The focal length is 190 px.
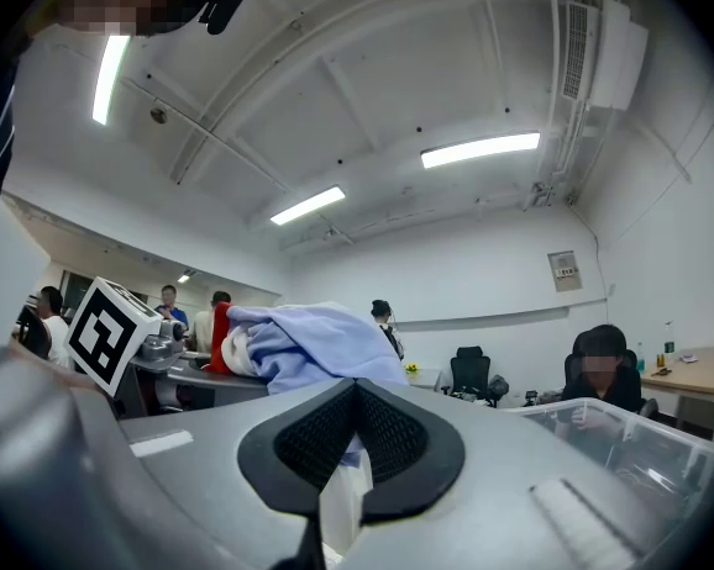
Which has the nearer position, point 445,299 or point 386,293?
point 445,299

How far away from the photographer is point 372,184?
7.984 ft

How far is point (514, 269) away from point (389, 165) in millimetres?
2168

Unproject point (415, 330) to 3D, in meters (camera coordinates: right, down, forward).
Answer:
(0.859, 0.664, 2.626)

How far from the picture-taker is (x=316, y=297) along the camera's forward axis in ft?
11.711

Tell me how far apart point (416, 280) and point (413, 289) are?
143mm

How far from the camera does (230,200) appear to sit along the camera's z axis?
2.700 meters

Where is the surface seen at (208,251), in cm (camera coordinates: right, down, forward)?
(-241.5, -54.4, 252.9)

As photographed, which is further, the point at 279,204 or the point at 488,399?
the point at 279,204

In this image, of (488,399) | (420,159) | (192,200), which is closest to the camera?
(488,399)

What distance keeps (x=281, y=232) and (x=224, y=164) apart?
68.83 inches

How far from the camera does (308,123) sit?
164.6 centimetres

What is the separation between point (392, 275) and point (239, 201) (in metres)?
2.914

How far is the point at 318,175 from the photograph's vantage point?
7.715 feet

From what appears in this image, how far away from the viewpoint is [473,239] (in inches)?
95.82

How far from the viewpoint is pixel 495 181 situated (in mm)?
2028

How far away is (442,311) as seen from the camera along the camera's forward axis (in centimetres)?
246.4

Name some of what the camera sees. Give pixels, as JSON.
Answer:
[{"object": "blue cloth", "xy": [313, 342]}]
